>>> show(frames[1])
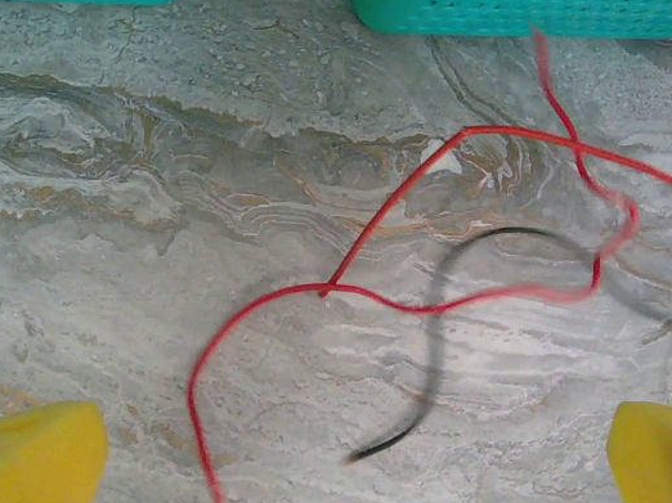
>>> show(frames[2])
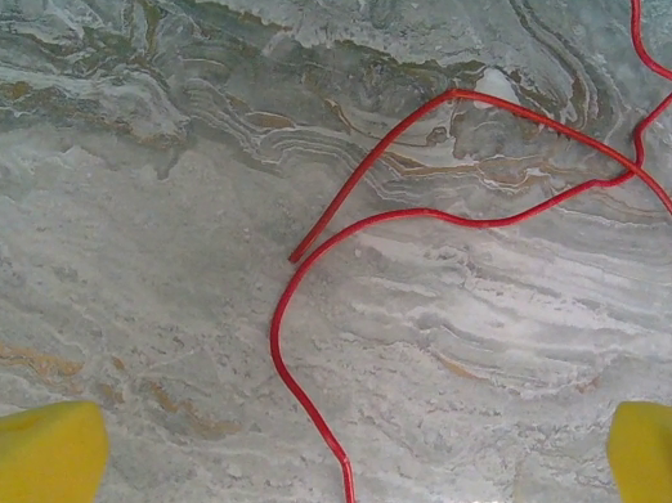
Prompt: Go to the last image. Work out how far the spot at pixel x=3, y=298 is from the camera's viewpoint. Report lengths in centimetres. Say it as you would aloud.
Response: Sixteen centimetres.

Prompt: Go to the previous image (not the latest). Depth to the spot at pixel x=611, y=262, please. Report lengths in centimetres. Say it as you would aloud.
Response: Twenty-six centimetres.

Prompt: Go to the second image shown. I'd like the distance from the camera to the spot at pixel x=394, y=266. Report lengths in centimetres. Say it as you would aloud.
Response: Nineteen centimetres.

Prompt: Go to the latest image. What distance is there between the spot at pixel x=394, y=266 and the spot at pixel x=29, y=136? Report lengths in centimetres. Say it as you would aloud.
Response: Thirteen centimetres.

